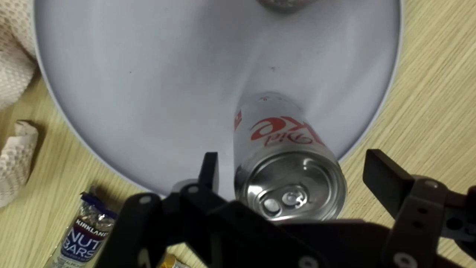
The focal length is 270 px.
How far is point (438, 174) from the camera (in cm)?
24.9
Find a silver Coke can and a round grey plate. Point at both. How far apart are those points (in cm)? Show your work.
Silver Coke can: pixel (290, 179), depth ~ 13.5 cm
Round grey plate: pixel (153, 63), depth ~ 21.4 cm
Difference in the image plane ~ 12.2 cm
Depth difference = 21.4 - 13.5 = 7.9 cm
Total distance = sqrt(difference in the image plane**2 + depth difference**2) = sqrt(12.2**2 + 7.9**2) = 14.5 cm
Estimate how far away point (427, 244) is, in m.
0.074
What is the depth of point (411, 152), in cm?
24.2
